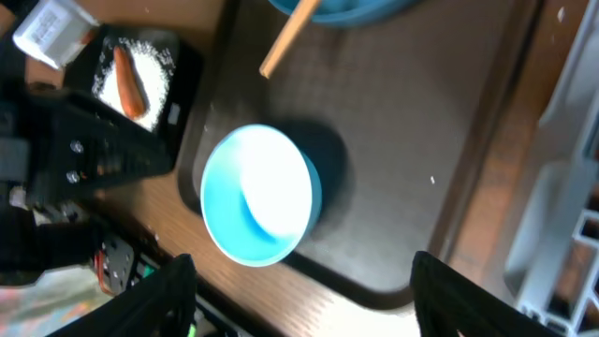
Query: In this image, which is closer: pixel 527,196 or pixel 404,259?
Result: Pixel 527,196.
Query: Estimate the camera's range to pixel 577,263. (in centimetres)
Result: 18.5 cm.
Query: Distance from camera to pixel 84,112: does it exceed 40 cm?
Result: No.
Query: What is the Euclidean distance between pixel 527,196 and pixel 209,171, in centimetres?
Result: 25.7 cm.
